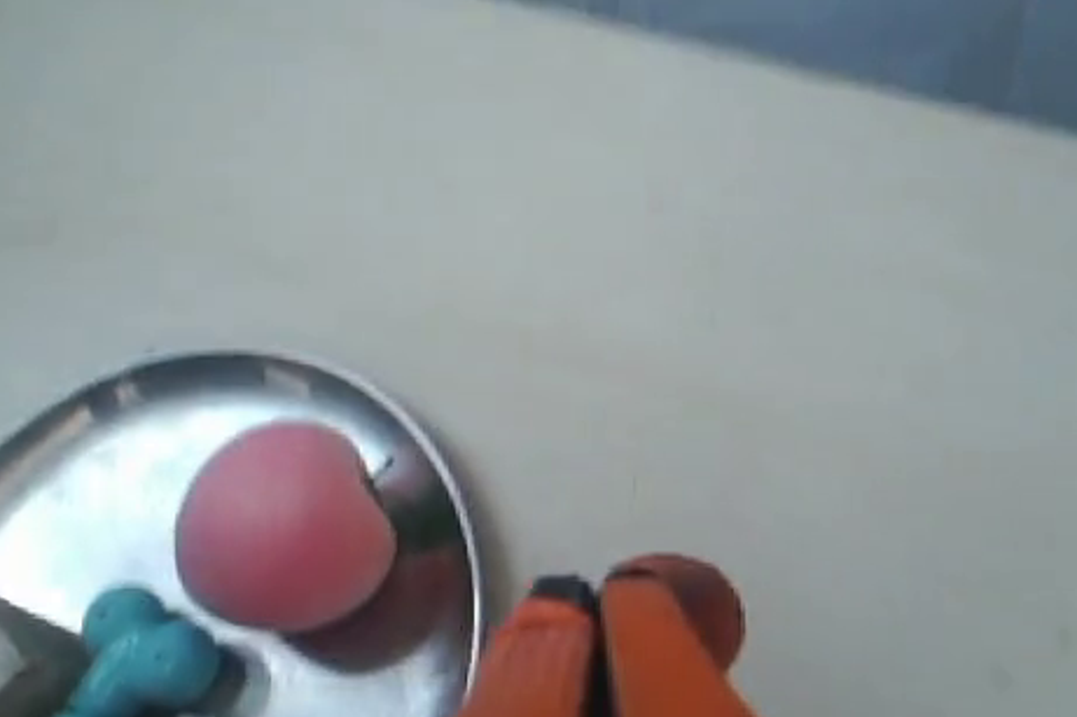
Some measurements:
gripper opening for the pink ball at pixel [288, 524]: 75 millimetres
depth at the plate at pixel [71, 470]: 501 millimetres
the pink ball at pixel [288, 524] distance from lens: 408 millimetres
